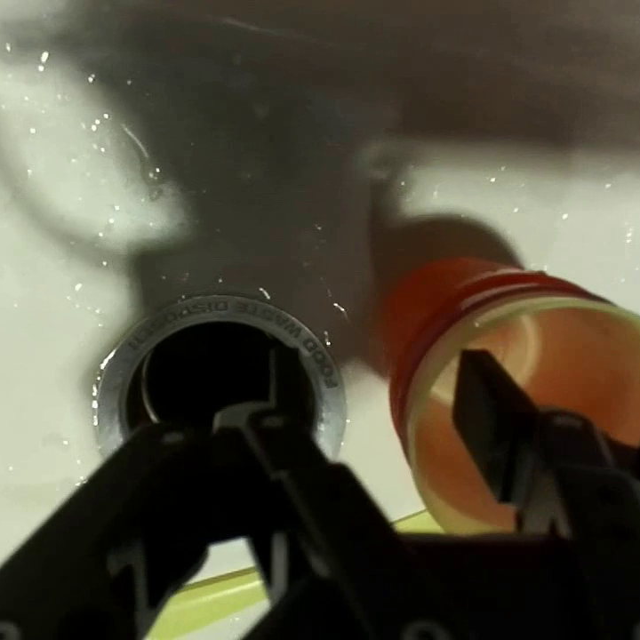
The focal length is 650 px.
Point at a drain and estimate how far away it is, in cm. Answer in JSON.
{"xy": [186, 367], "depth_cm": 29.8}
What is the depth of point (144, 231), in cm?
27.1
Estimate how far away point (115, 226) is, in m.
0.269
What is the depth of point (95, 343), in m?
0.282
